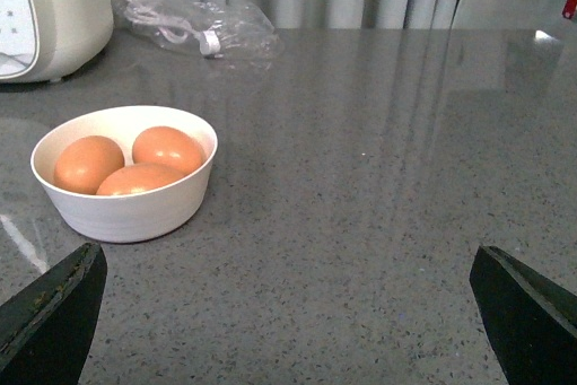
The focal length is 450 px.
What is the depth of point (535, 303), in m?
0.08
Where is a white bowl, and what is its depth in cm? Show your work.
Position in the image: (129, 218)
Opposite edges: (34, 174), (209, 174)
Apparent size = 209 − 34 = 175 px
True size ≈ 10.4 cm
Distance = focal length × true size / apparent size = 450 × 10.4 / 175 = 26.7 cm
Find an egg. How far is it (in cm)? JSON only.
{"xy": [92, 157], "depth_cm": 28.8}
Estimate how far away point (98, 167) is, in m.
0.29
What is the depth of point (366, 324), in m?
0.23
